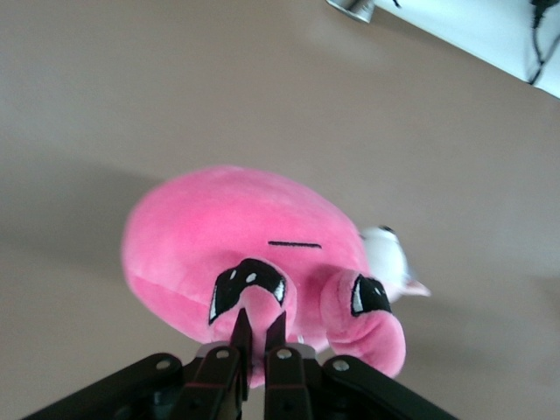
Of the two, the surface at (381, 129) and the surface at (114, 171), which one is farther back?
the surface at (381, 129)
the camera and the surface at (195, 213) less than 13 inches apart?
yes
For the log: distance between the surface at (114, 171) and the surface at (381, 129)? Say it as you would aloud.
seventeen inches
